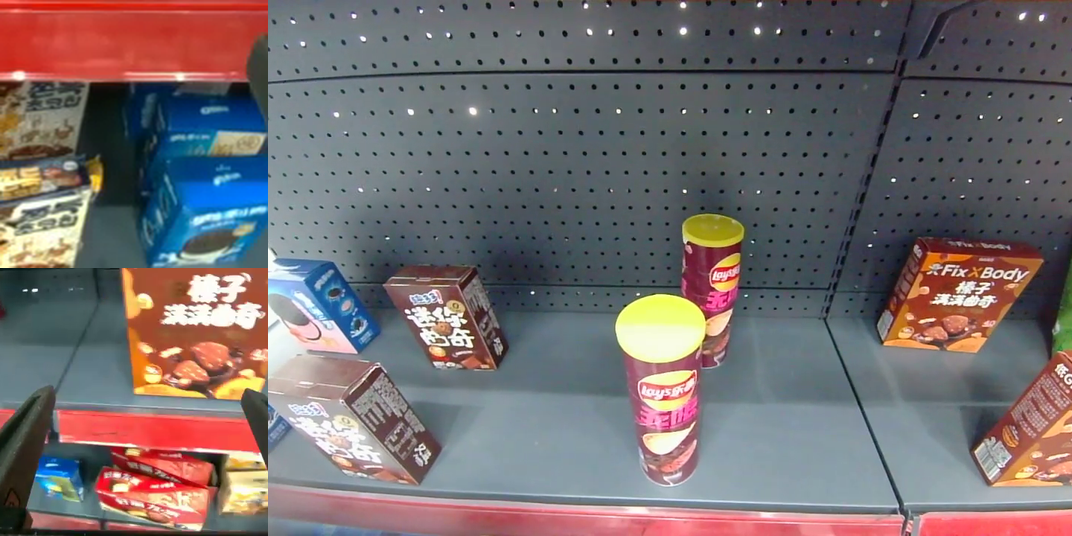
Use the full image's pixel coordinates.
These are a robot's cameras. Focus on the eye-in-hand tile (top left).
Estimate the depth separation of the spot at pixel 129,142 relative to the spot at pixel 231,229. In millimeters, please. Use a full sentence.

Along the optical axis, the spot at pixel 129,142 is offset behind the spot at pixel 231,229 by 117 millimeters.

Estimate the depth separation of the spot at pixel 88,106 relative to the spot at pixel 192,181. In millimeters, please. Use a full sentence.

Along the optical axis, the spot at pixel 88,106 is offset behind the spot at pixel 192,181 by 173 millimeters.

Estimate the depth separation of the spot at pixel 150,174 relative to the spot at pixel 184,6. In millimeters, please. Use a full sentence.

Along the optical axis, the spot at pixel 150,174 is offset behind the spot at pixel 184,6 by 365 millimeters.

Length of the straight line joining the spot at pixel 129,142 and the spot at pixel 88,195, in millimeters? Use a full sentence.

Going straight from the spot at pixel 129,142 to the spot at pixel 88,195 covers 215 millimeters.

What's the depth to the spot at pixel 88,195, in millimeters? Use a full sentence.

The estimated depth of the spot at pixel 88,195 from the camera is 506 millimeters.

Not the pixel distance, the real one: how far is the spot at pixel 88,106 from the spot at pixel 184,6, in millimeters? Use a full sentence.

In the real scene, the spot at pixel 88,106 and the spot at pixel 184,6 are separated by 466 millimeters, point to point.

The spot at pixel 150,174 is how far from the spot at pixel 192,181, in millimeters? Use a full sentence.

Measured in 3D, the distance from the spot at pixel 192,181 to the spot at pixel 150,174 is 86 millimeters.

